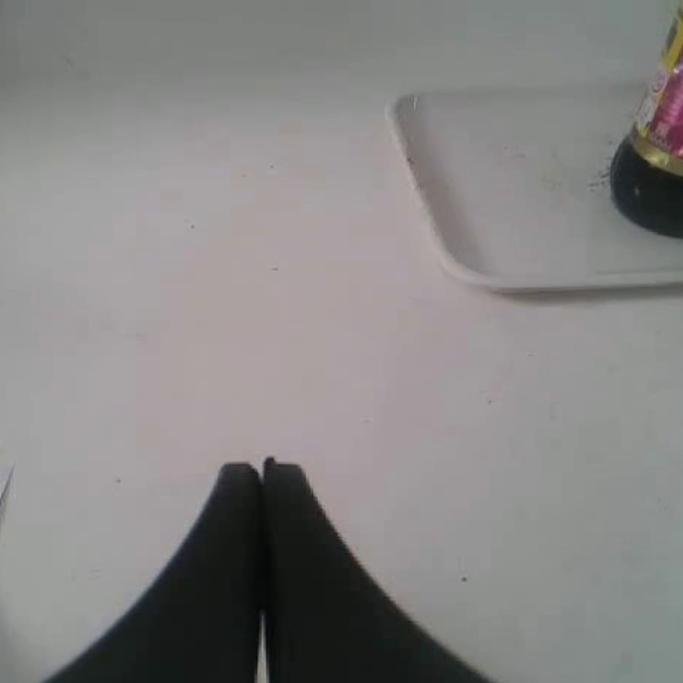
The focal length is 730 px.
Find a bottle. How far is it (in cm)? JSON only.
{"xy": [670, 166], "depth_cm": 35.3}
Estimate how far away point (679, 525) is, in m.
0.257
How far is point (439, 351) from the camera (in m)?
0.322
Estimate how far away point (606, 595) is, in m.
0.238
